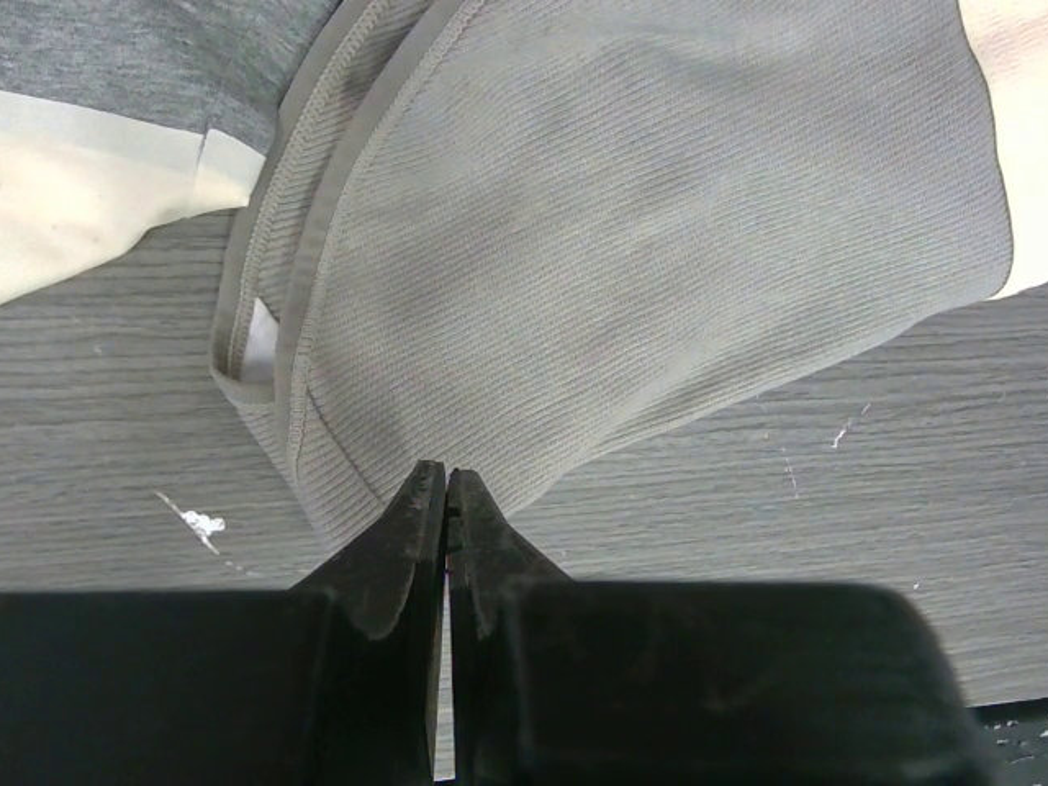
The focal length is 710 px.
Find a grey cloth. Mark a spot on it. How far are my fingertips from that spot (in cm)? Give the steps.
Where the fingertips would meet: pixel (443, 482), depth ≈ 14.9 cm
Grey cloth: pixel (655, 197), depth ≈ 17.2 cm
Forward = object depth - fingertip depth = 17.2 - 14.9 = 2.3 cm
Right of the fingertips ≈ 5.2 cm
Down from the fingertips ≈ -6.7 cm
Distance = √(forward² + right² + down²) = √(2.3² + 5.2² + (-6.7)²) = 8.8 cm
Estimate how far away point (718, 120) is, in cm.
16.7
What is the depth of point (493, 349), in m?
0.178
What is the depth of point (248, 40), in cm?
15.4
